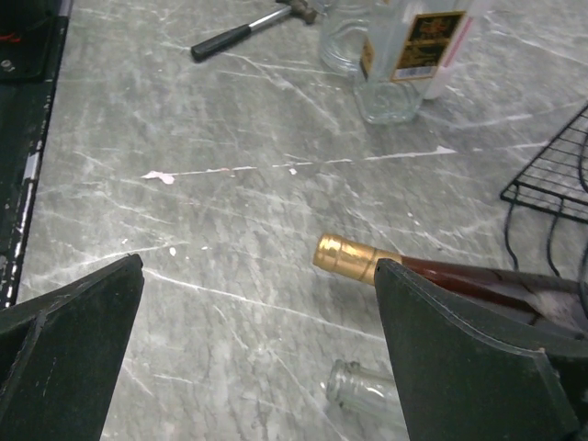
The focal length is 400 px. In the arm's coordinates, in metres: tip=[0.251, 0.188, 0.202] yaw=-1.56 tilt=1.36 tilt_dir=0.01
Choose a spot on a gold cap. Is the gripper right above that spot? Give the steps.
Gold cap: pixel (346, 257)
Going straight down, the gripper lands at: (259, 356)
Gap right in the image ≈ 0.065 m
Gap up in the image ≈ 0.061 m
Image right, in the arm's axes = (cos(yaw), sin(yaw)) = (cos(-1.56), sin(-1.56)) = (0.011, -1.000)
Image up, in the arm's axes = (-sin(yaw), cos(yaw)) = (1.000, 0.011)
Move = gap right × image right + gap up × image up = 0.065 × (0.011, -1.000) + 0.061 × (1.000, 0.011) = (0.062, -0.064) m
New position = tip + move = (0.251, 0.188) + (0.062, -0.064) = (0.313, 0.124) m
Length of the move = √(0.062² + (-0.064)²) = 0.089 m
Lined up (within 0.02 m)? 0.089 ≥ 0.02, so no
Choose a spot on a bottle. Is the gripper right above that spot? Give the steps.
Bottle: pixel (414, 25)
Going straight down, the gripper lands at: (259, 356)
Gap right in the image ≈ 0.124 m
Gap up in the image ≈ 0.240 m
Image right, in the arm's axes = (cos(yaw), sin(yaw)) = (cos(-1.56), sin(-1.56)) = (0.011, -1.000)
Image up, in the arm's axes = (-sin(yaw), cos(yaw)) = (1.000, 0.011)
Move = gap right × image right + gap up × image up = 0.124 × (0.011, -1.000) + 0.240 × (1.000, 0.011) = (0.241, -0.121) m
New position = tip + move = (0.251, 0.188) + (0.241, -0.121) = (0.492, 0.067) m
Length of the move = √(0.241² + (-0.121)²) = 0.270 m
Lined up (within 0.02 m)? 0.270 ≥ 0.02, so no
